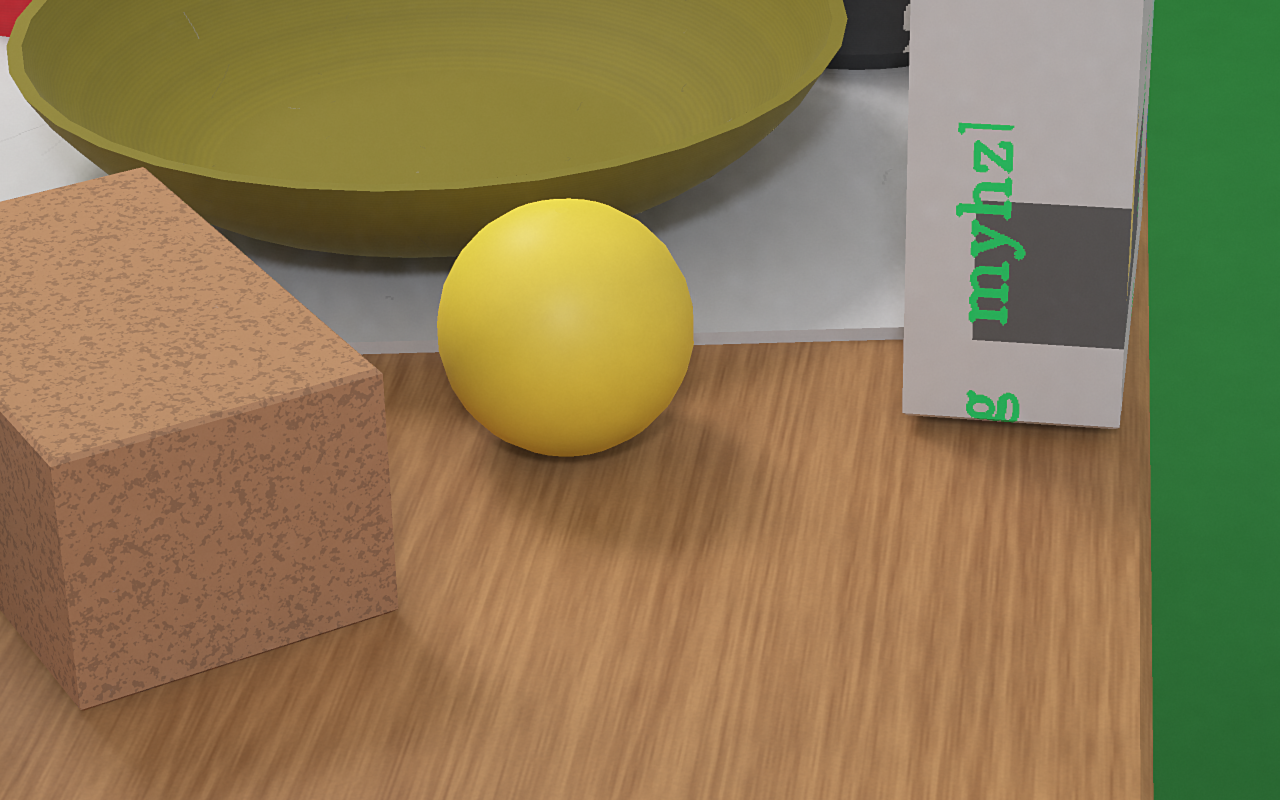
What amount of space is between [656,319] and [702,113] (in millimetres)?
134

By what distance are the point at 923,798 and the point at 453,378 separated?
125mm

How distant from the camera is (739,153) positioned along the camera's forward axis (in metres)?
0.61

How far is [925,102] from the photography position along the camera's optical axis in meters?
0.53

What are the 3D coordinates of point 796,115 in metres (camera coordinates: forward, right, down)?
(0.681, 0.033, -0.061)

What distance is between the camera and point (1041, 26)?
0.52m

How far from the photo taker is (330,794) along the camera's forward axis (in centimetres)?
46.7

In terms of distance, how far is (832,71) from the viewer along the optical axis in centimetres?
70.2

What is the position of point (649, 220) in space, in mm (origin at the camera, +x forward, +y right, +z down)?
(635, 2, -36)

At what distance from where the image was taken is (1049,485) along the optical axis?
0.54 meters

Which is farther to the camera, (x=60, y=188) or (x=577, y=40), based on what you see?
(x=577, y=40)

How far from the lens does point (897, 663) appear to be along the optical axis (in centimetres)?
49.5

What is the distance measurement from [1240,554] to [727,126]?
1456 mm

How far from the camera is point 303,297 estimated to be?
608mm

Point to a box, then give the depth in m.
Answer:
(175, 447), 0.477 m

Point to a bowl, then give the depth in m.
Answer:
[416,104], 0.680 m

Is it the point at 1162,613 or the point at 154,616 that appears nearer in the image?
the point at 154,616

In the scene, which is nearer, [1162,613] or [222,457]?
[222,457]
